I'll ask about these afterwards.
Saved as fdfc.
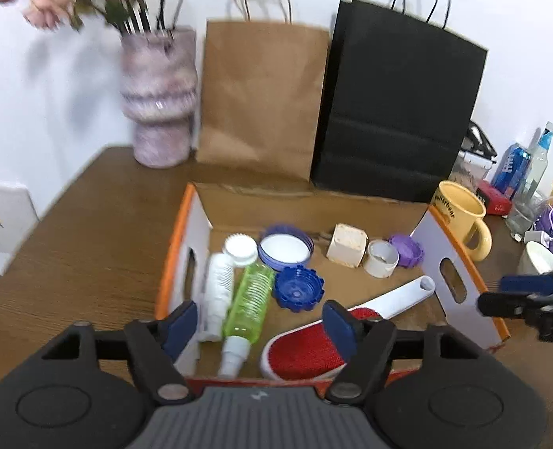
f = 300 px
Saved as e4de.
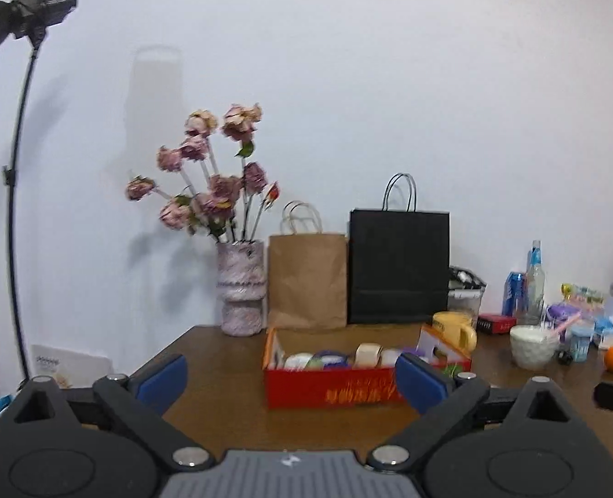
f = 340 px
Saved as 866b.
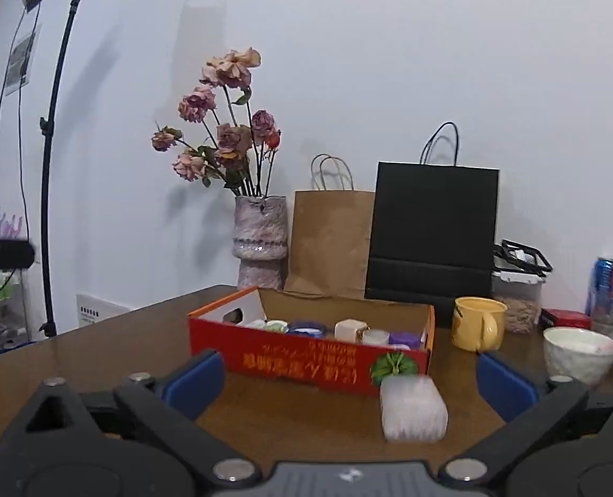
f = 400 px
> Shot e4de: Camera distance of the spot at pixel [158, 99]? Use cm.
about 94.4 cm
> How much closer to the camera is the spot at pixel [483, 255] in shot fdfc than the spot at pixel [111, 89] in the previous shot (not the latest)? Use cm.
57.8 cm
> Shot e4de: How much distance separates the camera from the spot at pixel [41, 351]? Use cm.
about 98.9 cm
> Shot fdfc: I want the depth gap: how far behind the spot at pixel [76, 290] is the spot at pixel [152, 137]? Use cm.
about 18.2 cm
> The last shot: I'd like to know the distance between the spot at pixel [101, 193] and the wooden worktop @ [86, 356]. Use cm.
about 94.6 cm
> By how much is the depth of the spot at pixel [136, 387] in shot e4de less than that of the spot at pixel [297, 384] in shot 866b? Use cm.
39.4 cm
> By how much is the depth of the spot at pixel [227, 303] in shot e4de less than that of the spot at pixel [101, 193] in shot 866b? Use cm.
44.1 cm
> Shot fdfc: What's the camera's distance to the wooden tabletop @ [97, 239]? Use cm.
about 33.7 cm
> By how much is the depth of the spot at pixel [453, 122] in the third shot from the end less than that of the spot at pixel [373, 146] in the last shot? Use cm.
48.0 cm
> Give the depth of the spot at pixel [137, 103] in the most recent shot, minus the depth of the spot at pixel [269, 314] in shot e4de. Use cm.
30.0 cm
